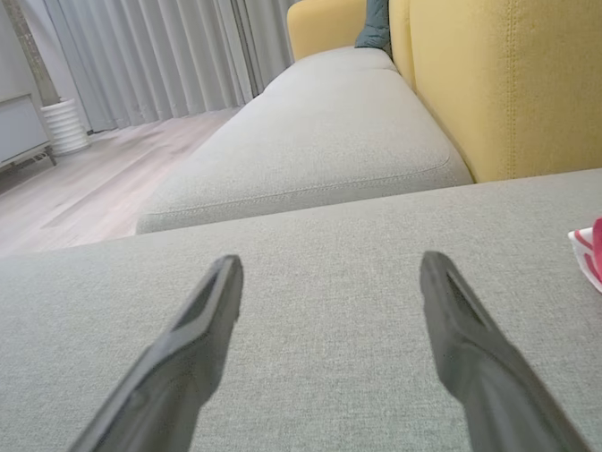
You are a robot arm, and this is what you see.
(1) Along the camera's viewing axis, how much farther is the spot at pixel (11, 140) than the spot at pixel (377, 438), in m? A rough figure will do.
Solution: 2.6
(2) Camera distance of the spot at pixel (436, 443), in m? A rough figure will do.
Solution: 0.2
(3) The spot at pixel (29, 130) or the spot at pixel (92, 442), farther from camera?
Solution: spot at pixel (29, 130)
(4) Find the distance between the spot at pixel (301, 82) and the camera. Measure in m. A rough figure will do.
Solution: 1.6
